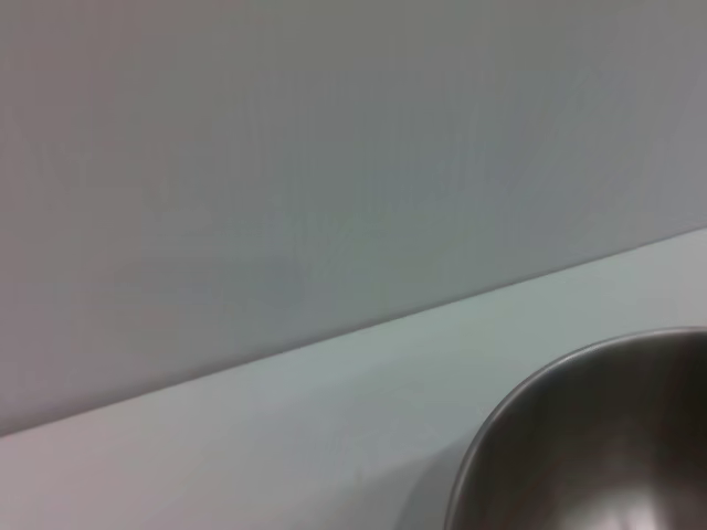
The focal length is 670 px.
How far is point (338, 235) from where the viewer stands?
37.4 centimetres

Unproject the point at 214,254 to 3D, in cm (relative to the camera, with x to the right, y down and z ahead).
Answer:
(-6.8, -0.7, 35.1)

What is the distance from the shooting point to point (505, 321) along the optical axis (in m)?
0.433

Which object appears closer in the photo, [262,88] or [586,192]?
[262,88]

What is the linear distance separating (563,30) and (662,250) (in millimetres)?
199

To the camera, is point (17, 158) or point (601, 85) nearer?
point (17, 158)

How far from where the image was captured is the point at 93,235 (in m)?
0.316

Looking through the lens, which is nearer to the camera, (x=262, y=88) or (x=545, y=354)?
(x=262, y=88)

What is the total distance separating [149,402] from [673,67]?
35.3 cm

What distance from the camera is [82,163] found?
289 mm

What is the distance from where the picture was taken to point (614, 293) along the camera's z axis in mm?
435

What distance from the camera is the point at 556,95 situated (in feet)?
1.182

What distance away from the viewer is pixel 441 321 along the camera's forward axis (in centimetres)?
44.3

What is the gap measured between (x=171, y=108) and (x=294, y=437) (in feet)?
0.637

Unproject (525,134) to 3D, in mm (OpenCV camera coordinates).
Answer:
(99, -74, 372)

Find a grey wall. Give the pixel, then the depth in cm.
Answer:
(331, 144), 32.6 cm

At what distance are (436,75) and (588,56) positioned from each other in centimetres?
8.7

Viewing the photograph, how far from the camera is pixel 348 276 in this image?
403 mm
